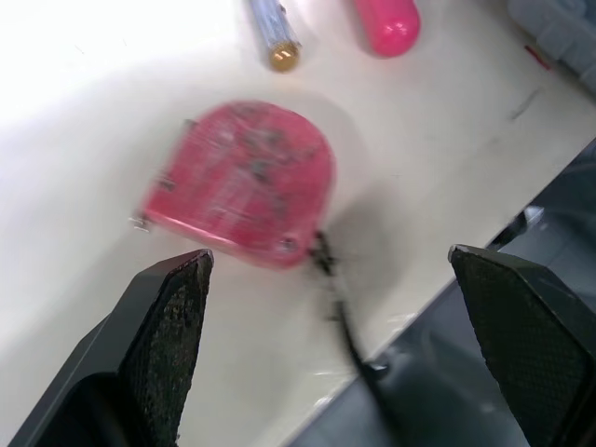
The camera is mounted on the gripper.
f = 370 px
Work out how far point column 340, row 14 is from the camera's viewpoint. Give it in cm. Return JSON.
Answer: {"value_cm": 15.2}
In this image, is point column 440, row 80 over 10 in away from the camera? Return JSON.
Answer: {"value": false}
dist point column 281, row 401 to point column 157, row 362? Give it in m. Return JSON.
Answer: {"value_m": 0.060}
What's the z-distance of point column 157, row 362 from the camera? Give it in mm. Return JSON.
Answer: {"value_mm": 66}
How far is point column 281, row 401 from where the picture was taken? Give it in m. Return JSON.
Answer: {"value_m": 0.113}
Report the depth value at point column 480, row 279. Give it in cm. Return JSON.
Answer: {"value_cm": 8.9}
